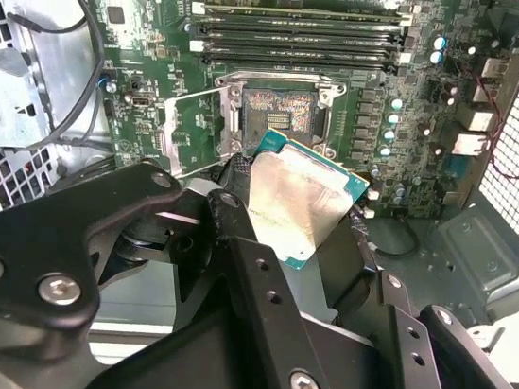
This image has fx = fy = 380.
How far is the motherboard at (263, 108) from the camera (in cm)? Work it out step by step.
Physical span ≈ 29.8 cm
Opposite edges: (104, 108), (488, 108)
Apparent span = 488 - 104 = 384 px
Distance = focal length × physical span / apparent span = 380 × 29.8 / 384 = 29.5 cm
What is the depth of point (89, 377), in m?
0.062
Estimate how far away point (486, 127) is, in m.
0.279
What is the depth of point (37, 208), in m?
0.075
